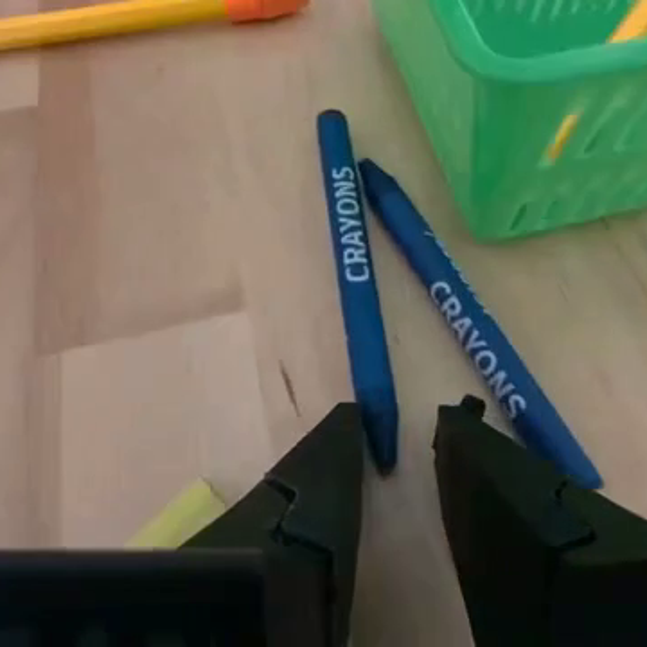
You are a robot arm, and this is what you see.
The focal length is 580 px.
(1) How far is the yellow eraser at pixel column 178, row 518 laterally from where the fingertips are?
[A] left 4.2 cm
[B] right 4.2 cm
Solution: A
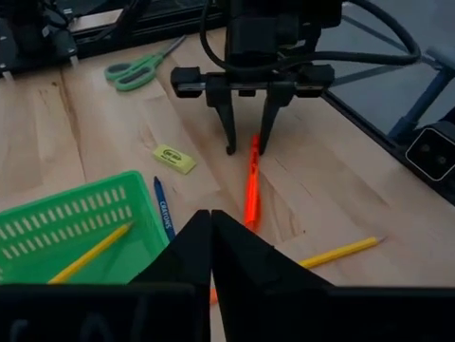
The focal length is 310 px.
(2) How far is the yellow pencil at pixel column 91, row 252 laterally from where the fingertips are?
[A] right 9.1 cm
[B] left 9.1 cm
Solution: B
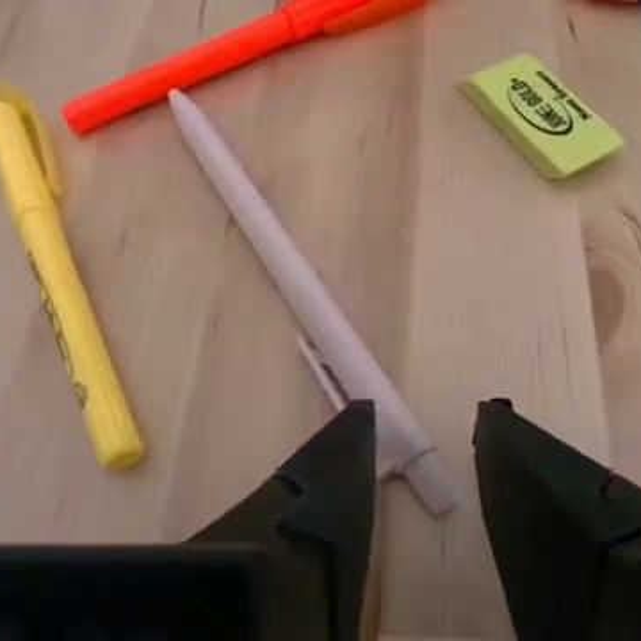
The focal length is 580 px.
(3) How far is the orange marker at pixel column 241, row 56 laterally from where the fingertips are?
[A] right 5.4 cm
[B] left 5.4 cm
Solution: B
